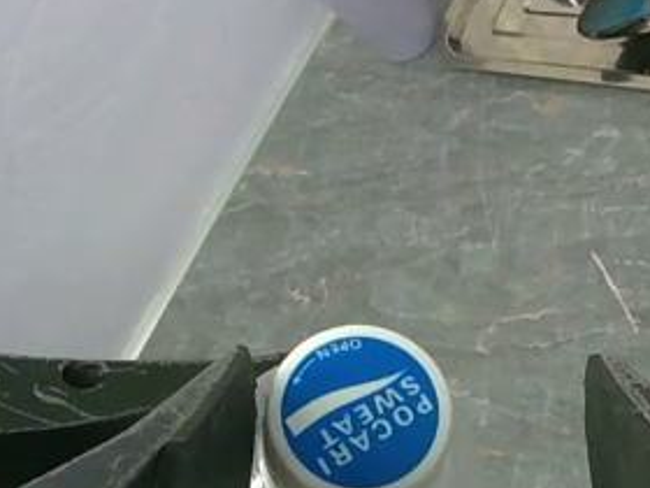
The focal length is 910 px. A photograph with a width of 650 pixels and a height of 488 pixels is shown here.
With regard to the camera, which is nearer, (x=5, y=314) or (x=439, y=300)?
(x=439, y=300)

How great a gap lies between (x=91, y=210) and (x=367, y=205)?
249mm

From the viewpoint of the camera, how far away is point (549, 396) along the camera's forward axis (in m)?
0.58

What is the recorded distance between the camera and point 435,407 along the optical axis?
5.63 inches

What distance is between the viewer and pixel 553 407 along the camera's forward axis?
570mm

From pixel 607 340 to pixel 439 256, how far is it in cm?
15.0

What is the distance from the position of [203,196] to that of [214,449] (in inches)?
30.28

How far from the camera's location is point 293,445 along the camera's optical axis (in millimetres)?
140

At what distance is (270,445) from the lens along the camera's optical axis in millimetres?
141

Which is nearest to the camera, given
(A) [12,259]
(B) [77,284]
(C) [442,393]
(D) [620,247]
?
(C) [442,393]

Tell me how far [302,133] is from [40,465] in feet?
2.06

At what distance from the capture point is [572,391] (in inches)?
22.40

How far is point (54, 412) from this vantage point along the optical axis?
0.20 metres

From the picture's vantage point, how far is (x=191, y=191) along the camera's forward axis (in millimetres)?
885

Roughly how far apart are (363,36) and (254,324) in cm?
25.7

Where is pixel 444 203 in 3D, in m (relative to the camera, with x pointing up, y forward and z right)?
(0.031, 0.693, 0.093)

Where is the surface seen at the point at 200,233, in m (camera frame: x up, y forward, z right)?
(0.009, 0.852, -0.112)

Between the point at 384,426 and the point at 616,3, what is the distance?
1.907ft

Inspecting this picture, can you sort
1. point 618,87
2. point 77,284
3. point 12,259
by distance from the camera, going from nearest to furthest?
1. point 618,87
2. point 12,259
3. point 77,284

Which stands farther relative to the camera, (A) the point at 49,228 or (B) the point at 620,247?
(A) the point at 49,228

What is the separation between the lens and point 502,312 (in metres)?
0.62

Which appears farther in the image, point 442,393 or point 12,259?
point 12,259

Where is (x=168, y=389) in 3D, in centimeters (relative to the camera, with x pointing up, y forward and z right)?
(-3.3, 21.1, -3.5)
